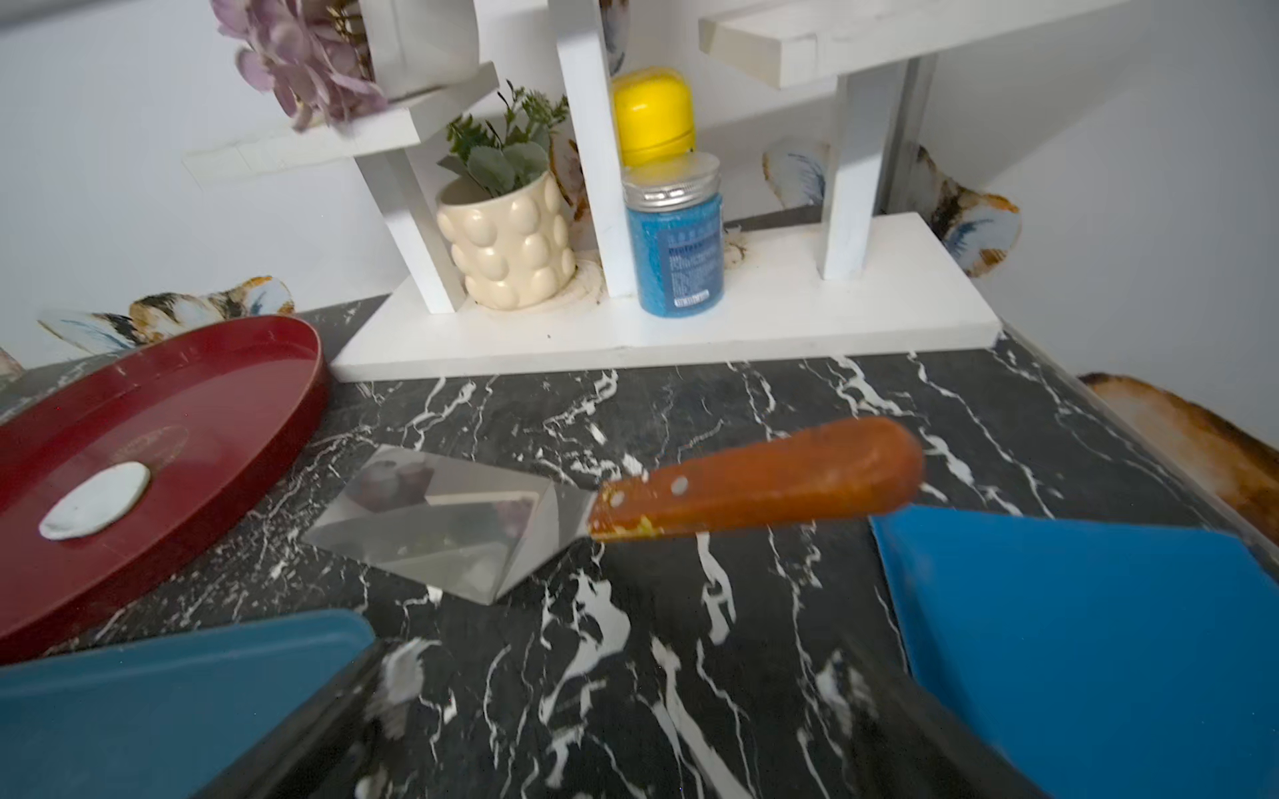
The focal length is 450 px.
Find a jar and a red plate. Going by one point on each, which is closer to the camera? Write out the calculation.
Jar: pixel (672, 187), depth ≈ 26.5 cm
Red plate: pixel (206, 406), depth ≈ 39.1 cm
Comparison: 26.5 < 39.1
Answer: jar
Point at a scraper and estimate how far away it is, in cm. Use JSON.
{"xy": [459, 525], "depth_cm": 25.0}
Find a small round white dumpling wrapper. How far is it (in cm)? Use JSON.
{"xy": [100, 501], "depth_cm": 31.7}
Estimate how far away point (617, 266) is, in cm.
33.7
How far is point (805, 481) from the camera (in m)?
0.124
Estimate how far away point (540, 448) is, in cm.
28.2
